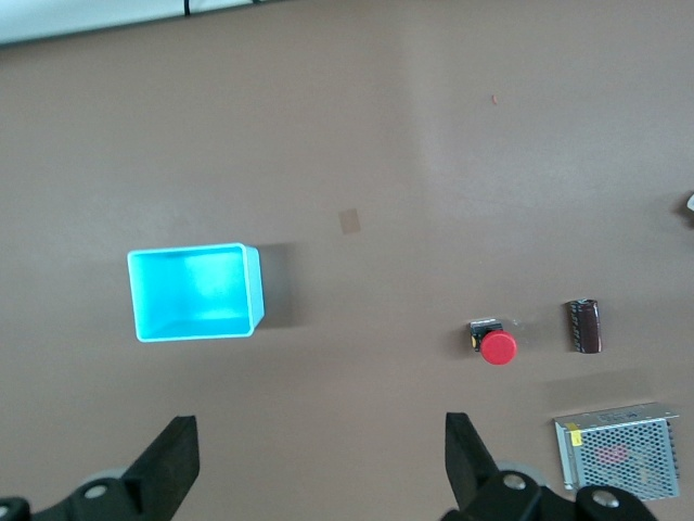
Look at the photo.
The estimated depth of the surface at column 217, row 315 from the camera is 22.0 inches.
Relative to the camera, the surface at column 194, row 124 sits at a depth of 21.4 inches.
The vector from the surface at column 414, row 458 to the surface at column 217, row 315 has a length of 12.7 inches.
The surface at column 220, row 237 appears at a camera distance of 21.7 inches.
